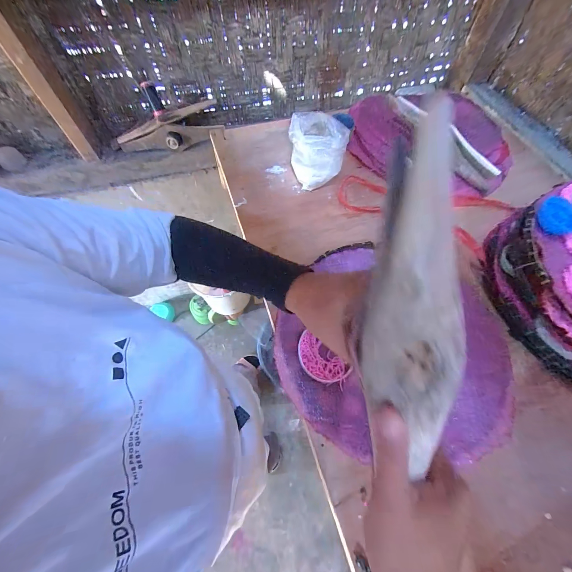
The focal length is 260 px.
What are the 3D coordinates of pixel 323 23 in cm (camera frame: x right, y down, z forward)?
(10.0, -69.6, 69.8)

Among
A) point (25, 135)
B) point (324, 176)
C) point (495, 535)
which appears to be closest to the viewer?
point (495, 535)

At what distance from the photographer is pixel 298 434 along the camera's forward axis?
1.153 m

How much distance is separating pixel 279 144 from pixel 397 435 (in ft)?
2.037

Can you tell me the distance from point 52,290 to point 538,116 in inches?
47.17

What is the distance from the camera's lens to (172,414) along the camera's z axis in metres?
0.240

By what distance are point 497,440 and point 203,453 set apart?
0.365 meters

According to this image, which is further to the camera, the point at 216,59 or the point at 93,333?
the point at 216,59

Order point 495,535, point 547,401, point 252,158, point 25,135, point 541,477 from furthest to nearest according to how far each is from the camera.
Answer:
point 25,135
point 252,158
point 547,401
point 541,477
point 495,535

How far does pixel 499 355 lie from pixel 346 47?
0.883 m

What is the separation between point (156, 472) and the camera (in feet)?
0.682

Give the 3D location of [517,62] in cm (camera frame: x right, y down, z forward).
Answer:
(68.6, -66.0, 77.8)

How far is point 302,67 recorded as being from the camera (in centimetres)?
77.9

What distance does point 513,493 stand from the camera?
0.332m

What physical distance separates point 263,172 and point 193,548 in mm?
599

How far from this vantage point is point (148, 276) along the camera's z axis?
0.310m

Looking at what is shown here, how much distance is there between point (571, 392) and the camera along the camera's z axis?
38.5cm

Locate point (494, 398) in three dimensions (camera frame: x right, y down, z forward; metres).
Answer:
(0.290, 0.156, 0.365)

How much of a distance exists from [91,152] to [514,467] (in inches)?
44.73

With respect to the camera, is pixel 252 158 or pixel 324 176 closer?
pixel 324 176

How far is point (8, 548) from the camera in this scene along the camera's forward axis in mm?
129

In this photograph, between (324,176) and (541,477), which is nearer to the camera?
(541,477)

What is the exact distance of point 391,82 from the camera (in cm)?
86.8
